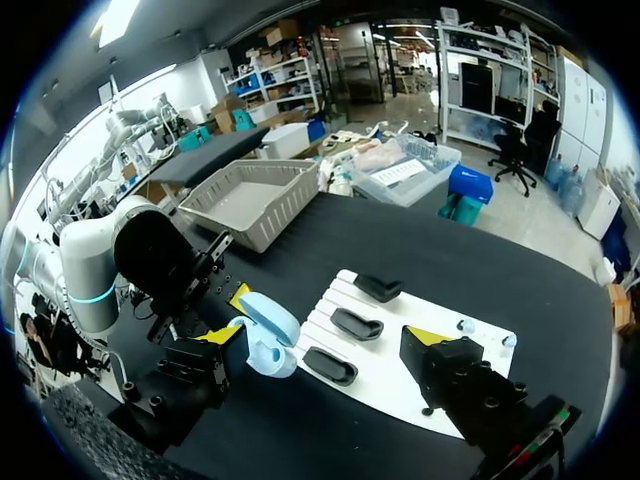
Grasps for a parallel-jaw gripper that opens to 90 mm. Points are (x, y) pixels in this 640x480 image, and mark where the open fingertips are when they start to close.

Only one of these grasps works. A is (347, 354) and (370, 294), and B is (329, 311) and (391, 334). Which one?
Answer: B

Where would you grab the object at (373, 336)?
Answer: [[347, 345], [364, 314]]

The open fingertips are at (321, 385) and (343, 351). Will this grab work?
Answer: Yes

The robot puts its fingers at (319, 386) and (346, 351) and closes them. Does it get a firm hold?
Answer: Yes

